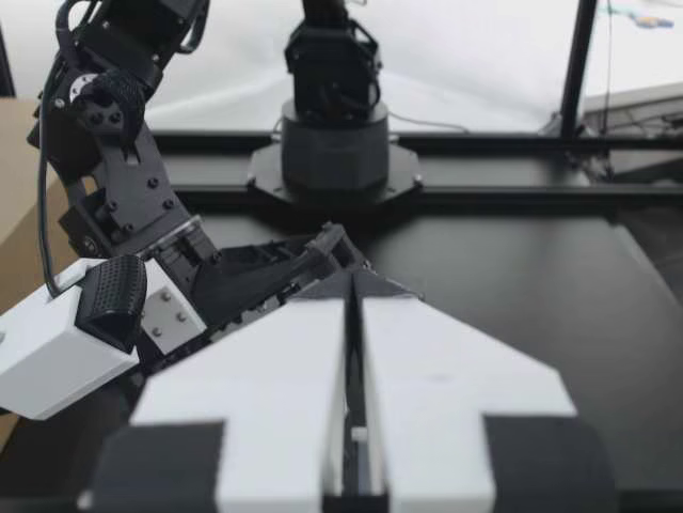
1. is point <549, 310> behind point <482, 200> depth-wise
No.
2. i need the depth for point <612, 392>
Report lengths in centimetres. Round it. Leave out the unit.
51
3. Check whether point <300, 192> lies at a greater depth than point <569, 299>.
Yes.
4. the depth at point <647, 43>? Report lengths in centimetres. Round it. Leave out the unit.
131
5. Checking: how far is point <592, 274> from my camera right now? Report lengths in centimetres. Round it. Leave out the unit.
65
